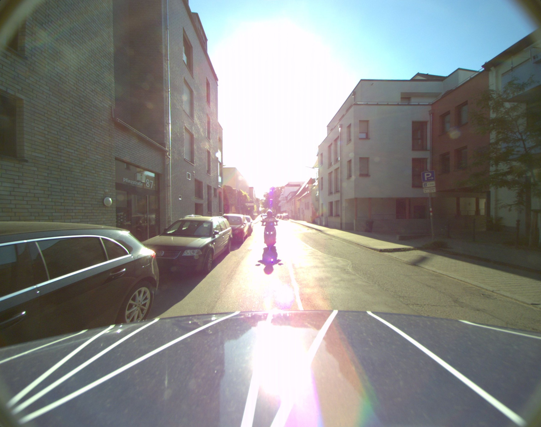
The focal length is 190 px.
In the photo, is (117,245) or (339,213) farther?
(339,213)

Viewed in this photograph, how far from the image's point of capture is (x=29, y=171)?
3985mm

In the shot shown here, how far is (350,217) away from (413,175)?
5760 millimetres

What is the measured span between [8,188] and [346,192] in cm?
1703

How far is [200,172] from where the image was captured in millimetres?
13684

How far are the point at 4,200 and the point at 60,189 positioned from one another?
1016 millimetres

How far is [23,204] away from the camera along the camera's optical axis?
387 cm

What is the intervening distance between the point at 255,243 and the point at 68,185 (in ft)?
25.8

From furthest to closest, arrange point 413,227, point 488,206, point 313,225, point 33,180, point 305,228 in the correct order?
point 313,225 → point 305,228 → point 413,227 → point 488,206 → point 33,180

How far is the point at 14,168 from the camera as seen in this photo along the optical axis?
3.75 meters

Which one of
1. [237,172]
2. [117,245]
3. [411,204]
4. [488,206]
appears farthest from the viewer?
[237,172]

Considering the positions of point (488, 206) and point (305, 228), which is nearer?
point (488, 206)

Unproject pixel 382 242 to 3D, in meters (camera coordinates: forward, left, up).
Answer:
(10.46, -6.09, -1.47)

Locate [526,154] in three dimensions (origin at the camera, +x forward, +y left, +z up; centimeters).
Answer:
(702, -942, 227)

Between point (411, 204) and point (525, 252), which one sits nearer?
point (525, 252)

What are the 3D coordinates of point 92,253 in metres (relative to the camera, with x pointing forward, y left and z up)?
(2.14, 2.01, -0.42)

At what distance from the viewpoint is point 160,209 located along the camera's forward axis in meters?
8.91

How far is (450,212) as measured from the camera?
56.1 feet

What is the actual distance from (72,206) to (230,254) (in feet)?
16.7

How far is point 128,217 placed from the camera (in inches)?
275

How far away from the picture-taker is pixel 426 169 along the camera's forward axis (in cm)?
1531

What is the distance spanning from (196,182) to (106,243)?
1179 cm

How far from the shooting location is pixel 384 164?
48.7 ft
